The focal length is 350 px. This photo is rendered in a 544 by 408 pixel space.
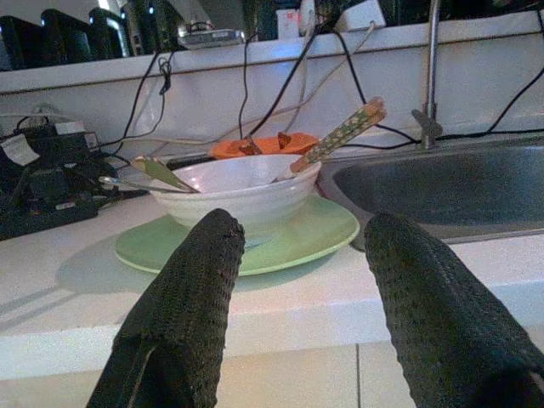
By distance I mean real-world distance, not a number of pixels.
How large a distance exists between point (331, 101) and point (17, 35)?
2.138 ft

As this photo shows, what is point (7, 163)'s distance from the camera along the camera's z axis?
1.905 feet

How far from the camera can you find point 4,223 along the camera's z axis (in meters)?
0.441

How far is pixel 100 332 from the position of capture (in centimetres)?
23.8

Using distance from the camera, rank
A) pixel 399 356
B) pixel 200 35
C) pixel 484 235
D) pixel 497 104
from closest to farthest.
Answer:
pixel 399 356 < pixel 484 235 < pixel 200 35 < pixel 497 104

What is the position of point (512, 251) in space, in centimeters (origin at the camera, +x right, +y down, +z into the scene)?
(18.8, 3.6, 27.1)

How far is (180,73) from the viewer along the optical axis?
0.687 m

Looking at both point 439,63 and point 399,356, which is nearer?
point 399,356

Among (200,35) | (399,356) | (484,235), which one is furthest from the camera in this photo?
(200,35)

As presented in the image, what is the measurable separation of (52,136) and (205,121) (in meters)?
0.281

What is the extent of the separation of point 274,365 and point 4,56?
82.2 centimetres

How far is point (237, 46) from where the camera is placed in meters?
0.659

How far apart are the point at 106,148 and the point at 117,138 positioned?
0.099 ft

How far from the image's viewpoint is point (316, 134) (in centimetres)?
73.4

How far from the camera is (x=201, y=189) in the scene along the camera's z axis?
0.389 metres

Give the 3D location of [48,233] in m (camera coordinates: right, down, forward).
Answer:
(-0.300, 0.036, 0.453)

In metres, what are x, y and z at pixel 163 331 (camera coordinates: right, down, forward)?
(-0.019, 0.022, 0.059)

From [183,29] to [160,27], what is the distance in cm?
9.8

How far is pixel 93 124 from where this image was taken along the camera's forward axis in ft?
2.351

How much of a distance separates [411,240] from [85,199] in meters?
0.517

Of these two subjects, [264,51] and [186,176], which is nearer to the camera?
[186,176]

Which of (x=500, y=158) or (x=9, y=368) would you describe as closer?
(x=9, y=368)

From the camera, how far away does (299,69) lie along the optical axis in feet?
2.229
